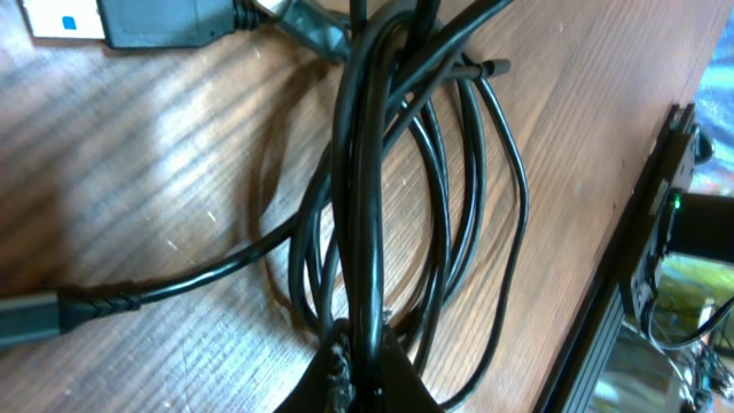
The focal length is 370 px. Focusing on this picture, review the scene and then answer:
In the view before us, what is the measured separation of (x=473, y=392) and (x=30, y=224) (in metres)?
0.221

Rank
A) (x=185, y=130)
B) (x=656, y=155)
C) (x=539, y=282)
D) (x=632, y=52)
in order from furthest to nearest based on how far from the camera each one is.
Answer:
(x=656, y=155), (x=632, y=52), (x=539, y=282), (x=185, y=130)

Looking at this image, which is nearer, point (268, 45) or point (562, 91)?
point (268, 45)

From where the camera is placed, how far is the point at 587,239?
0.318m

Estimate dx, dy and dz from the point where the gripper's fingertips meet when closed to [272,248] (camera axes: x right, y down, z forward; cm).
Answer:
(-2.9, -2.1, 2.3)

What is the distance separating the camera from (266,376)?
0.129m

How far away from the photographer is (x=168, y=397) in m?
0.108

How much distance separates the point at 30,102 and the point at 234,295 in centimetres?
6.9

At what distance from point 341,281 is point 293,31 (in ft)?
0.282

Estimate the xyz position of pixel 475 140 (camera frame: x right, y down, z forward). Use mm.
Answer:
(51, -32, 177)

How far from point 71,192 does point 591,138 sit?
31.7cm

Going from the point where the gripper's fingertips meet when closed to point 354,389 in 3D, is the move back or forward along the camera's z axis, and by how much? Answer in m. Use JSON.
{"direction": "back", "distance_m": 0.020}

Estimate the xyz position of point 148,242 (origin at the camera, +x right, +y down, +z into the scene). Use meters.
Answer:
(-0.058, 0.009, 0.098)

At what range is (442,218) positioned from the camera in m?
0.170

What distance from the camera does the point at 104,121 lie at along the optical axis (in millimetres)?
87

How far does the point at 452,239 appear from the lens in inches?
7.26

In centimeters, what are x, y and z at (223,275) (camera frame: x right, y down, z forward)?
(-4.3, 2.0, 11.0)

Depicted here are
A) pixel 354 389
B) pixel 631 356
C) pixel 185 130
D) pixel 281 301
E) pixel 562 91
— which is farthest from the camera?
pixel 631 356

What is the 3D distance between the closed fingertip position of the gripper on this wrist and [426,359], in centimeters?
9.3

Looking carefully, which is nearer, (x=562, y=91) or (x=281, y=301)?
(x=281, y=301)

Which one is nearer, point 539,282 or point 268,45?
point 268,45

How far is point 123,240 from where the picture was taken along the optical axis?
9.4cm

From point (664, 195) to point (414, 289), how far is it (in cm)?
33.0

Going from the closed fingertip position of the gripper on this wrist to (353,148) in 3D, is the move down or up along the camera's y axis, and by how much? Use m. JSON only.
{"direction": "up", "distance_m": 0.048}

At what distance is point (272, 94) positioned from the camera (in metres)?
0.113

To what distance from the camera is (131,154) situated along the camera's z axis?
9.2cm

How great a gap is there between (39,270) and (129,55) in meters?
0.054
